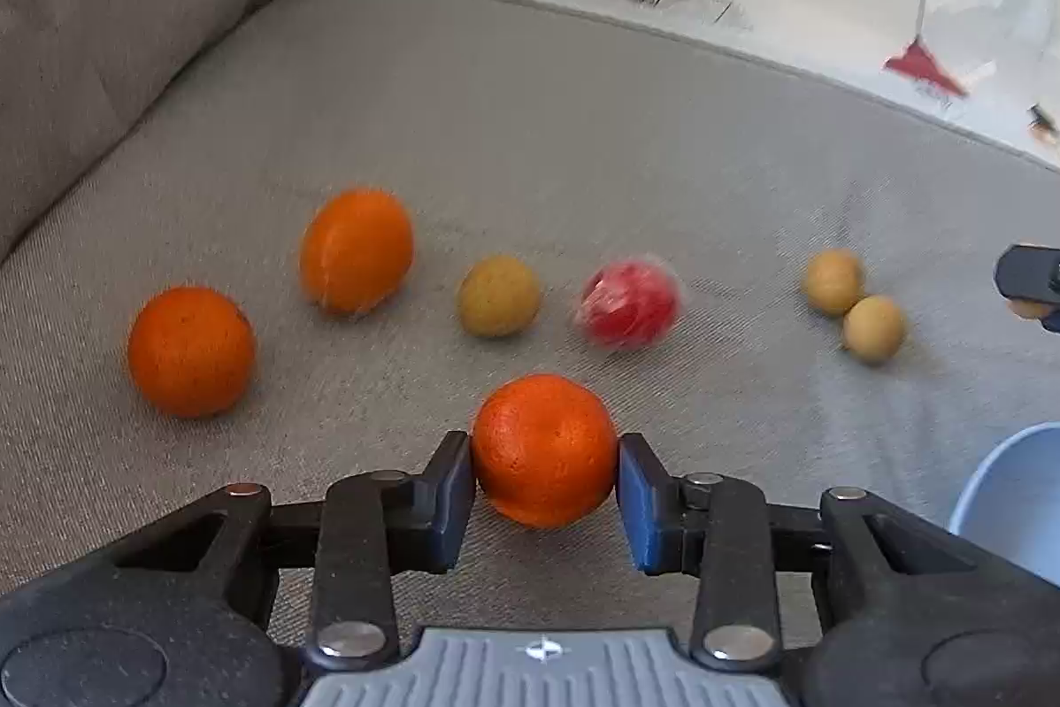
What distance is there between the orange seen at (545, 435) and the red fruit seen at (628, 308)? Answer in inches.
I get 3.0 inches.
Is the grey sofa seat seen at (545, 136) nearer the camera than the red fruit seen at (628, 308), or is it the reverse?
Going with the red fruit.
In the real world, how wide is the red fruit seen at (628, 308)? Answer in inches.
Probably around 1.3 inches.
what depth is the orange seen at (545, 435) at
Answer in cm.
Maybe 14.1 centimeters.
